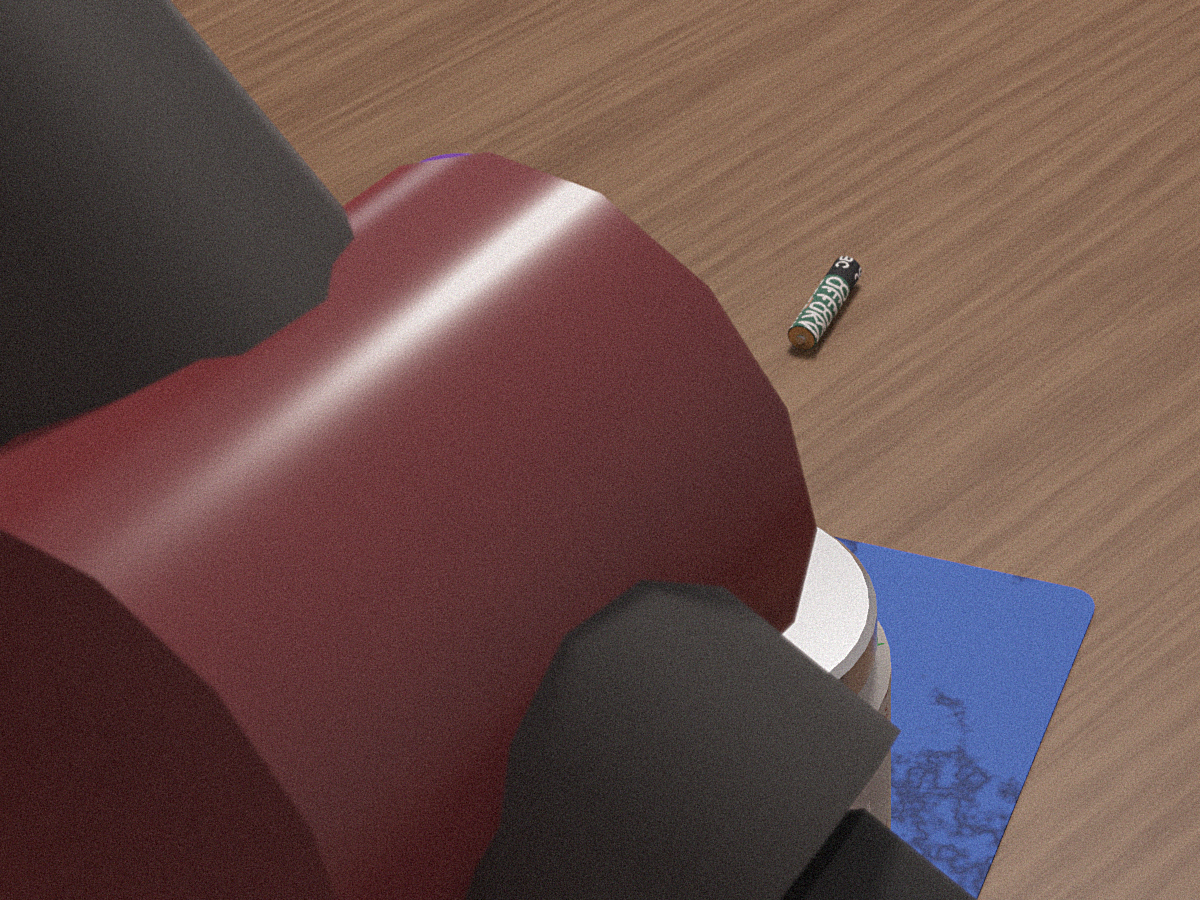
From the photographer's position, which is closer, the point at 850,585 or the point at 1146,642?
the point at 850,585

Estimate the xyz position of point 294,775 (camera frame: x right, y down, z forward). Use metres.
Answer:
(-0.036, 0.038, 0.358)

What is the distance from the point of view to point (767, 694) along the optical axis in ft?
1.291

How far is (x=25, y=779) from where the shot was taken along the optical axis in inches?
15.74

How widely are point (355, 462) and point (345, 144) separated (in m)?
0.787

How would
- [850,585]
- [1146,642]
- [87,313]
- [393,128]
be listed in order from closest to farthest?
[87,313] < [850,585] < [1146,642] < [393,128]

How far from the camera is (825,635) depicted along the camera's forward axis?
0.712m

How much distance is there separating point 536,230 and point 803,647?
315 mm

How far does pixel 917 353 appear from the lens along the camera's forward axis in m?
1.030

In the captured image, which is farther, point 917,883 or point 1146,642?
point 1146,642

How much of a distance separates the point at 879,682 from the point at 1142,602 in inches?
8.80

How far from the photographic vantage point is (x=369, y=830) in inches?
14.37

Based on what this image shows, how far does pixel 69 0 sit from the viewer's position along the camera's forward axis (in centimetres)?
40.7

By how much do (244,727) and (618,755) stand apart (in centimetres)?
5.3

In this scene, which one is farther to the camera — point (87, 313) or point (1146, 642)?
point (1146, 642)

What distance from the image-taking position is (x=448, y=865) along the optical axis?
377mm

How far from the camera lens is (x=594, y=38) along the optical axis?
47.40 inches

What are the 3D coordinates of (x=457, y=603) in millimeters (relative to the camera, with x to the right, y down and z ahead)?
(-18, 19, 376)

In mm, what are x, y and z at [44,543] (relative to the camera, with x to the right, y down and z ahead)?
(-67, 11, 364)

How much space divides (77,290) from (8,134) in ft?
0.076

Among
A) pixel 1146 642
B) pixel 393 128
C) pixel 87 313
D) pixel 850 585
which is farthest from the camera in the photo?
pixel 393 128

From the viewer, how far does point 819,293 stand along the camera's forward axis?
1043 mm

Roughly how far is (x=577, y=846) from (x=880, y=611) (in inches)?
21.76
